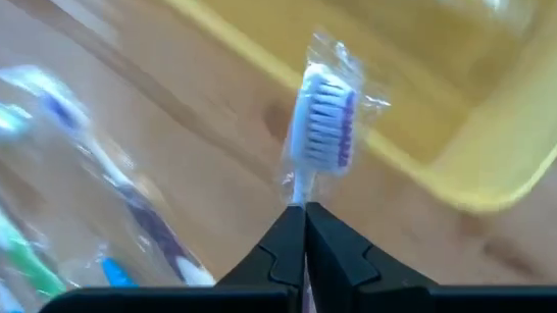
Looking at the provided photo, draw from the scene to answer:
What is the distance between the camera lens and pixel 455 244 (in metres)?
0.165

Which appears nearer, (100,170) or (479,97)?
(479,97)

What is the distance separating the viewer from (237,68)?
17.9 centimetres

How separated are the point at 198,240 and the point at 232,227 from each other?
20mm

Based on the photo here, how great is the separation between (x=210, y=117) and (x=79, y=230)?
0.099 metres

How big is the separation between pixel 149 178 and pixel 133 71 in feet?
0.201

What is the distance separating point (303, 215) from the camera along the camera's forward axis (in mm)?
93

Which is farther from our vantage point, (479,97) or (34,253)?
(34,253)

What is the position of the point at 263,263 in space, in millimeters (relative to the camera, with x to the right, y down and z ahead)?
(-3, 21, 65)

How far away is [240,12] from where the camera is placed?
180 mm

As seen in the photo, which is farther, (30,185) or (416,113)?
(30,185)

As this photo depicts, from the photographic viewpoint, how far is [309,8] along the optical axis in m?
0.175

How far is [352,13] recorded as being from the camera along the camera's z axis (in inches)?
6.77

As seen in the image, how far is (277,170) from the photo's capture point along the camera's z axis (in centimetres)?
17.5

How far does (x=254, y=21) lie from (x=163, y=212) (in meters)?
0.115

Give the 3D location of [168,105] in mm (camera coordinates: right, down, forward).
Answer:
(-61, -28, 182)

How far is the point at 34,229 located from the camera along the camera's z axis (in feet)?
0.612

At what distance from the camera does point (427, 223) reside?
16.6 cm

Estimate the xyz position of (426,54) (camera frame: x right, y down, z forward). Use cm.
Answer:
(7.5, -5.2, 16.7)

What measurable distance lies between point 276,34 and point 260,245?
134 mm

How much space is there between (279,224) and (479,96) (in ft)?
0.446
